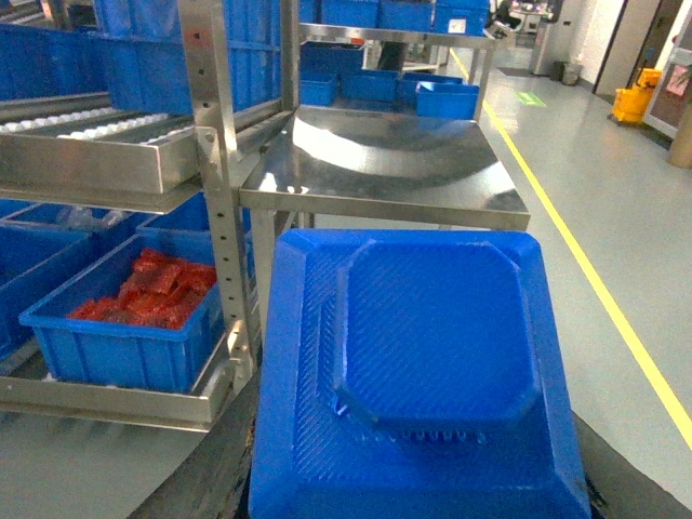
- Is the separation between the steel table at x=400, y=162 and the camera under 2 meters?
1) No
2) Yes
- 2)
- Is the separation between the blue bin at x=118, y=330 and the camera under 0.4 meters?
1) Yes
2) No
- 2)
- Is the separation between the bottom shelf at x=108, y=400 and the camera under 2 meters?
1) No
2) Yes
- 2)
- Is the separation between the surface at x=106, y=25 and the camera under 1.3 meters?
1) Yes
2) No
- 1)
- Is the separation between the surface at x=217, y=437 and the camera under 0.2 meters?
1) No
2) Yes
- 2)
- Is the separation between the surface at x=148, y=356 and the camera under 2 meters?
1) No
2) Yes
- 2)
